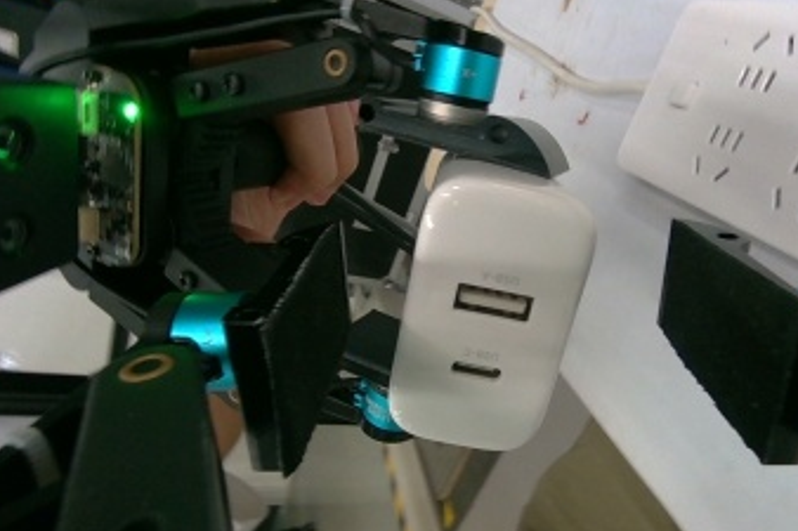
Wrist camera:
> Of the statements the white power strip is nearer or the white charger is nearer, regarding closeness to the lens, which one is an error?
The white power strip is nearer.
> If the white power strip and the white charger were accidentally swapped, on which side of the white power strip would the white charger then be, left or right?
Right.
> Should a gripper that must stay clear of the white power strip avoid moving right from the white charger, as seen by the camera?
Yes.
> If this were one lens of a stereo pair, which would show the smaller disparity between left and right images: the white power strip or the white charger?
The white power strip.
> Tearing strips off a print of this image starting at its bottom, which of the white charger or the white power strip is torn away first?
The white charger.
